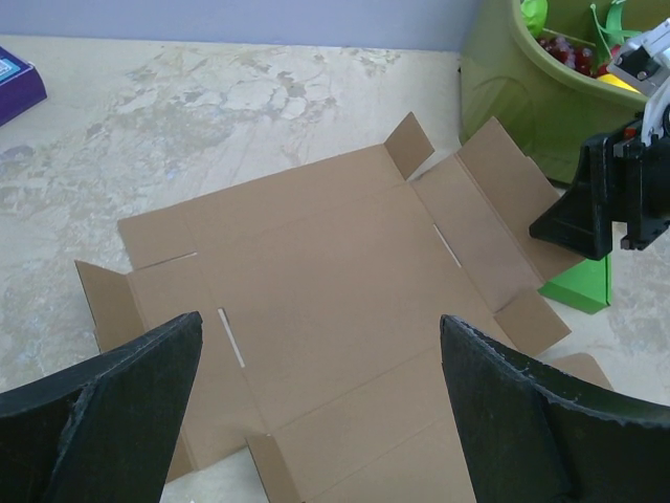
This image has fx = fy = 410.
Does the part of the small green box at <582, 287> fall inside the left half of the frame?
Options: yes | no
no

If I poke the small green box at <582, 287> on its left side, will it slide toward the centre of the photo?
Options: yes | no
no

